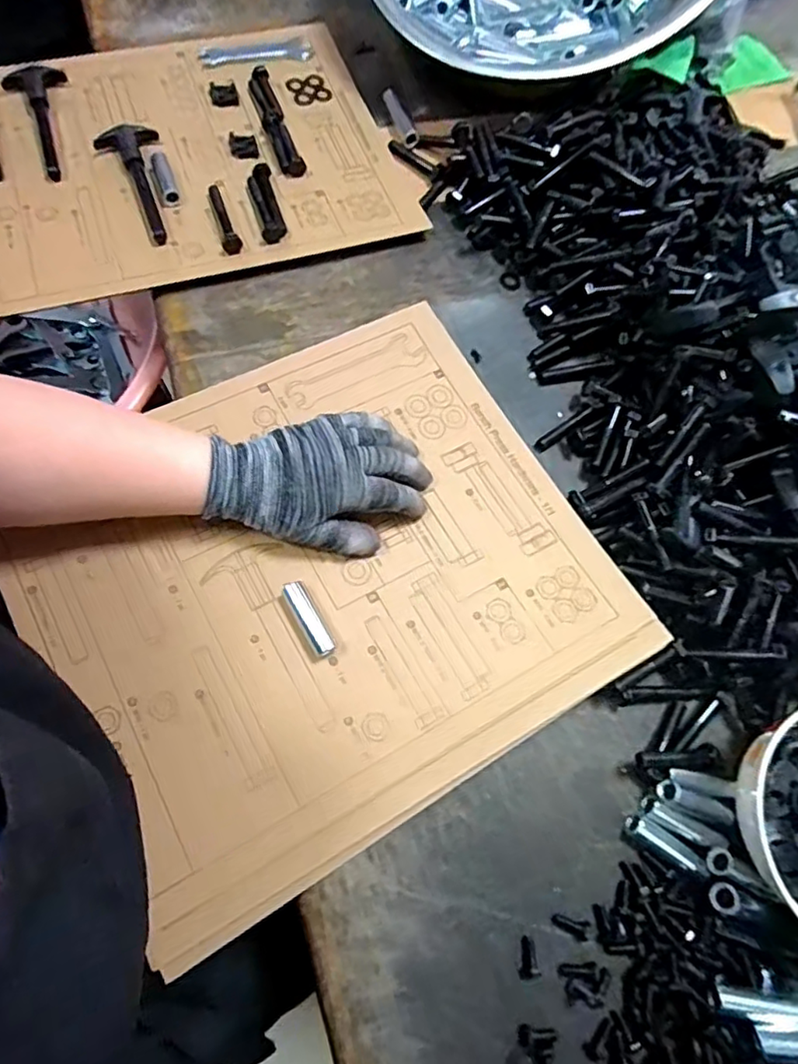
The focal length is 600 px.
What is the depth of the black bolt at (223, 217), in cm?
51.2
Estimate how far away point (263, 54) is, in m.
0.60
